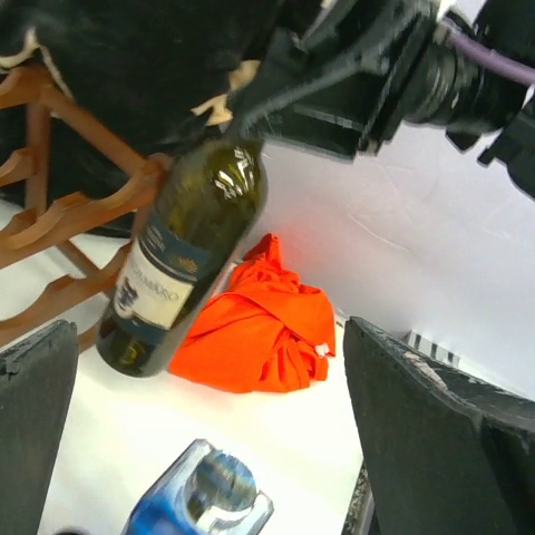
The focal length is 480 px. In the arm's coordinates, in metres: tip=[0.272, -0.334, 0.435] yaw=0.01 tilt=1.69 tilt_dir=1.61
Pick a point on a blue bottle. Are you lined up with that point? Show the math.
Blue bottle: pixel (202, 501)
Where the gripper would land if lowered vertically: (134, 516)
Error right in the image: about 0.027 m
Error up in the image: about -0.006 m (measured parallel to the ground, though from here the point appears above the landing spot)
Image right, in the arm's axes = (cos(yaw), sin(yaw)) = (cos(0.01), sin(0.01)) = (1.000, 0.010)
Image up, in the arm's axes = (-sin(yaw), cos(yaw)) = (-0.010, 1.000)
Move = error right * image right + error up * image up = 0.027 * (1.000, 0.010) + (-0.006) * (-0.010, 1.000) = (0.027, -0.006) m
Goal = tip + move = (0.272, -0.334) + (0.027, -0.006) = (0.299, -0.340) m
Length of the move = sqrt(0.027^2 + (-0.006)^2) = 0.028 m
Lined up (within 0.02 m)? 0.028 >= 0.02, so no
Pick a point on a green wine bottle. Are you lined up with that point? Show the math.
Green wine bottle: pixel (212, 197)
Where the gripper would land if lowered vertically: (134, 516)
Error right in the image: about 0.020 m
Error up in the image: about 0.173 m
Image right, in the arm's axes = (cos(yaw), sin(yaw)) = (cos(0.01), sin(0.01)) = (1.000, 0.010)
Image up, in the arm's axes = (-sin(yaw), cos(yaw)) = (-0.010, 1.000)
Move = error right * image right + error up * image up = 0.020 * (1.000, 0.010) + 0.173 * (-0.010, 1.000) = (0.018, 0.173) m
Goal = tip + move = (0.272, -0.334) + (0.018, 0.173) = (0.290, -0.161) m
Length of the move = sqrt(0.018^2 + 0.173^2) = 0.174 m
Lined up (within 0.02 m)? 0.174 >= 0.02, so no
